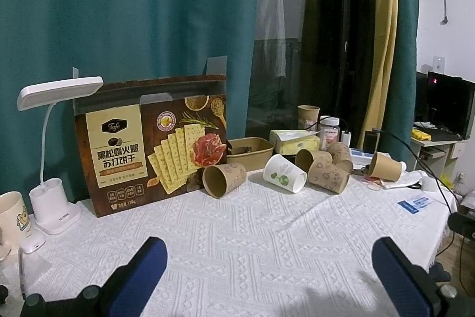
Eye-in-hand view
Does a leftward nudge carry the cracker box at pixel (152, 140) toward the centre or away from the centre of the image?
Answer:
away from the centre
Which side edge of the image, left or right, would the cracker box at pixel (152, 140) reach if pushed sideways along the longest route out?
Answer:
right
